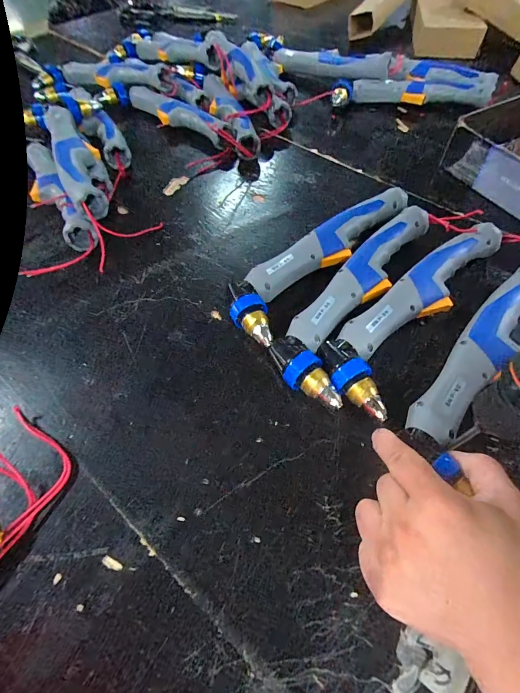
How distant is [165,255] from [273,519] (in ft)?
1.03

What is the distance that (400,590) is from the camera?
0.656ft

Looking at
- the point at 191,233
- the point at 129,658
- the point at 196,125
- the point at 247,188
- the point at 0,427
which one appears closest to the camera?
the point at 129,658

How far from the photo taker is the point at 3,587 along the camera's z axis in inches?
9.47

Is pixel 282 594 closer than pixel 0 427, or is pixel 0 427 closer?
pixel 282 594

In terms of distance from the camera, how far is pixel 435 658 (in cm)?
21.2

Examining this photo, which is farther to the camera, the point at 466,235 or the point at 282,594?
the point at 466,235

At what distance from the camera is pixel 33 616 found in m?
0.23

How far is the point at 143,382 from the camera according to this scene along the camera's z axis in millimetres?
321

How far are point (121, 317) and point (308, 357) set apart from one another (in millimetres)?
210

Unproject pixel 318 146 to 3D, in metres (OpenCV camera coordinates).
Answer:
(0.092, -0.313, 0.529)

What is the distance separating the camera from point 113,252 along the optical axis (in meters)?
0.41

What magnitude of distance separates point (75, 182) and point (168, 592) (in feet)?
1.42

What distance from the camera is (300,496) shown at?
266 millimetres

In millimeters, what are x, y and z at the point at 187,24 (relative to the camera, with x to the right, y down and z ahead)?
(-185, -826, 866)

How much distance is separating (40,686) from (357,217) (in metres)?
0.48

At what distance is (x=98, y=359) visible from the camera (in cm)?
33.9

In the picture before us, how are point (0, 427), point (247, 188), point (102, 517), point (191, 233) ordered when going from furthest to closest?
point (247, 188) → point (191, 233) → point (0, 427) → point (102, 517)

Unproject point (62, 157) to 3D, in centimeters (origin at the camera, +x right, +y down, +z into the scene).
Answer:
(-24.8, -23.7, 42.2)

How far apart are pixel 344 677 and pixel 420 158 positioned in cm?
59.8

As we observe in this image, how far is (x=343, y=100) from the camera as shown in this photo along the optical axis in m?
0.57

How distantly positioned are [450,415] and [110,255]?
1.301 feet

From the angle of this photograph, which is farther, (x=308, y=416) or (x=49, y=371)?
(x=49, y=371)
